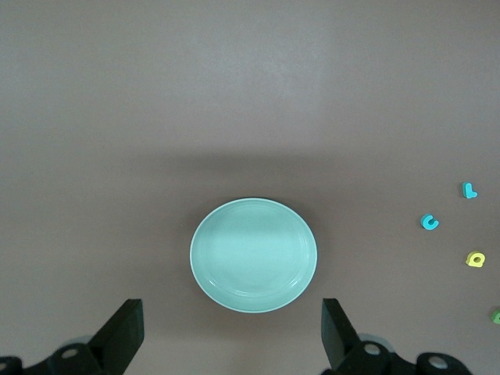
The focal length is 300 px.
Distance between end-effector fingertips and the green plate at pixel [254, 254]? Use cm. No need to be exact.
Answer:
33
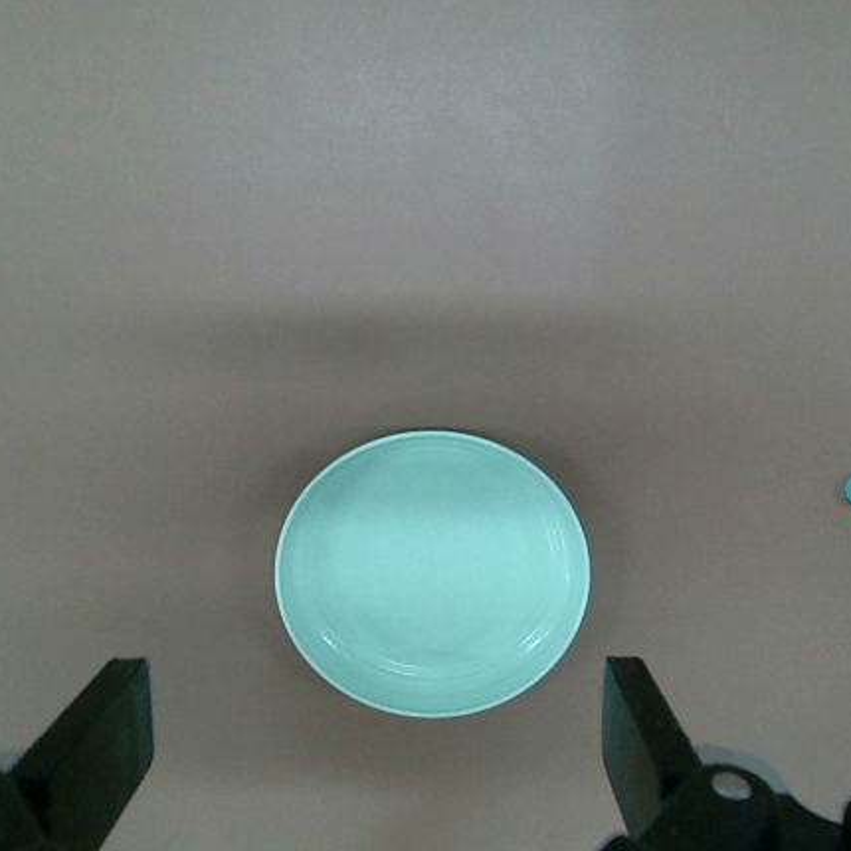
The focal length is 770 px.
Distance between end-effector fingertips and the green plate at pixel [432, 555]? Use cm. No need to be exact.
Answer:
34
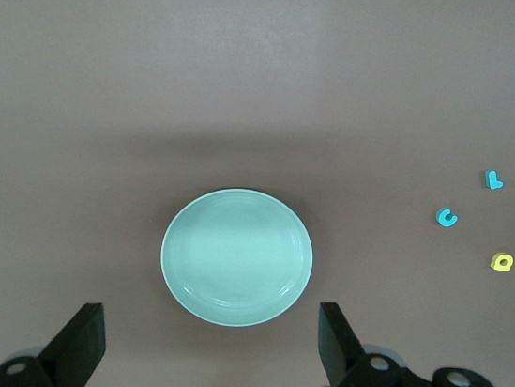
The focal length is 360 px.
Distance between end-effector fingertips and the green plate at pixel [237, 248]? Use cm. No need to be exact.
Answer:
33
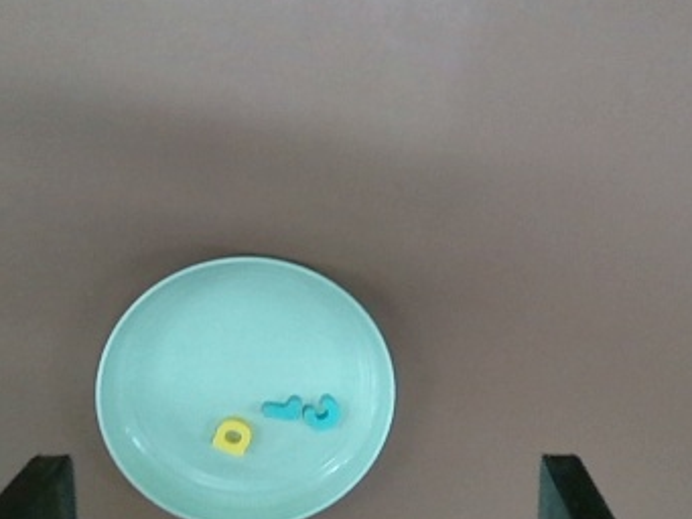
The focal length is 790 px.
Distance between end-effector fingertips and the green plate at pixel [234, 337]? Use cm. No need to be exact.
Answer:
39
